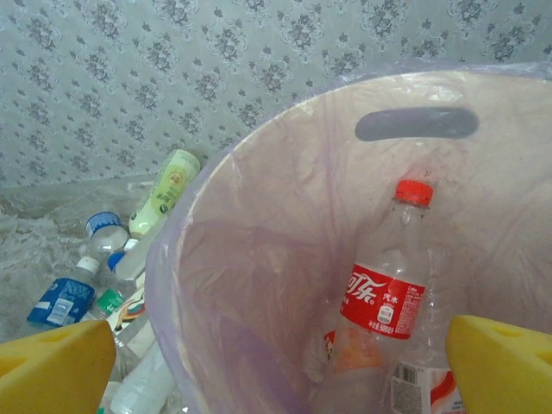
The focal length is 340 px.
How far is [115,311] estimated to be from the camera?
43.8 cm

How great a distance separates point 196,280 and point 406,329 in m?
0.178

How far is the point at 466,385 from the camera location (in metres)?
0.083

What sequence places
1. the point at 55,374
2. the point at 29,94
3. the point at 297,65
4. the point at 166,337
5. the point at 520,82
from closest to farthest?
1. the point at 55,374
2. the point at 166,337
3. the point at 520,82
4. the point at 297,65
5. the point at 29,94

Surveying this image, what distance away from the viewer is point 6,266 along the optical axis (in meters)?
0.621

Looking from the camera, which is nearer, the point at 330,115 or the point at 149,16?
the point at 330,115

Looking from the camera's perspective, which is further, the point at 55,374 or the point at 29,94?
the point at 29,94

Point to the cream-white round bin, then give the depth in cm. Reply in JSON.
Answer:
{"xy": [259, 224], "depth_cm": 26.2}

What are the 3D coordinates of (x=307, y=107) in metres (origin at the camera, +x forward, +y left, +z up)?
(0.245, -0.022, 0.073)

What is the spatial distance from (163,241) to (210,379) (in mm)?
75

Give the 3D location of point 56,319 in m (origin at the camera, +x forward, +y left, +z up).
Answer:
(0.462, 0.306, -0.155)

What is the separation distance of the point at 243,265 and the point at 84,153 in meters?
0.631

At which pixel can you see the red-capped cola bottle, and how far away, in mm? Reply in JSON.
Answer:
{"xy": [384, 297], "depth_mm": 265}

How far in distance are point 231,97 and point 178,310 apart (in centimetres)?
49.3

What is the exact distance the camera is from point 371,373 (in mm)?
264

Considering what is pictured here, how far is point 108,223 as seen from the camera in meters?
0.562

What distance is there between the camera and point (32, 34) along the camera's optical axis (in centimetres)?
52.9

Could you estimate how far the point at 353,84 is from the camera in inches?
9.63

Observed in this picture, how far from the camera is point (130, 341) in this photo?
42.3cm
